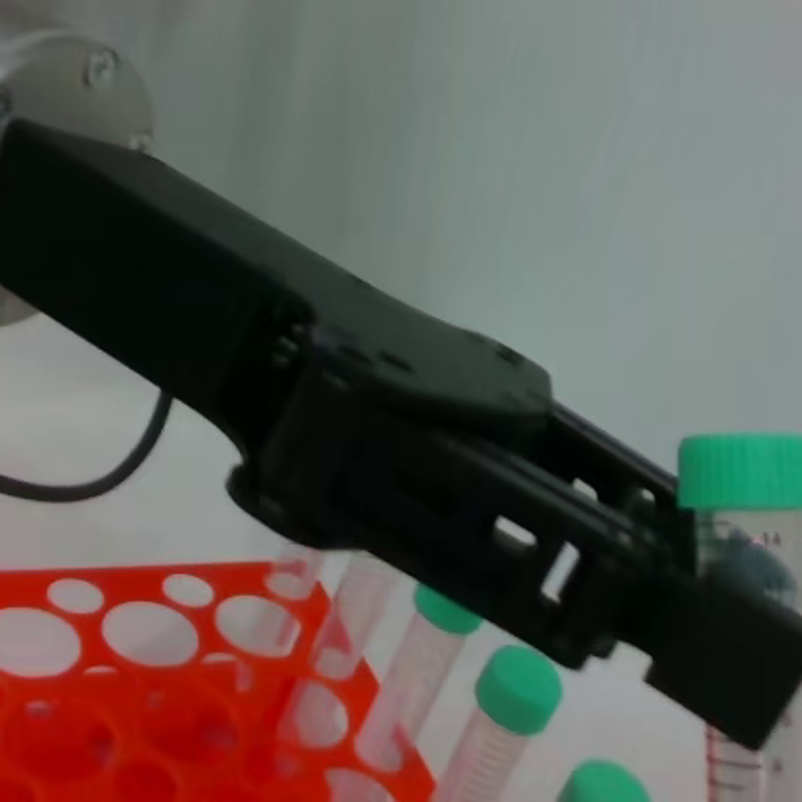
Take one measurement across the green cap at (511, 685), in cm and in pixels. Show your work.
True size ~ 2.0 cm
Edges: (484, 672), (556, 708)
Size in the image = sqrt((556 - 484)**2 + (708 - 672)**2) = 80 px
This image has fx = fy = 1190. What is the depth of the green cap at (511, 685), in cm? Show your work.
Distance from the camera = focal length * true size / size in the image = 1190 * 2.0 / 80 = 29.8 cm
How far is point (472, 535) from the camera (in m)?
0.164
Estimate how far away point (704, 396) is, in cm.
55.9
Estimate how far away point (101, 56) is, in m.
0.194
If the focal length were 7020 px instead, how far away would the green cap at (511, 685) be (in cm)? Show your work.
Distance from the camera = focal length * true size / size in the image = 7020 * 2.0 / 80 = 175.5 cm
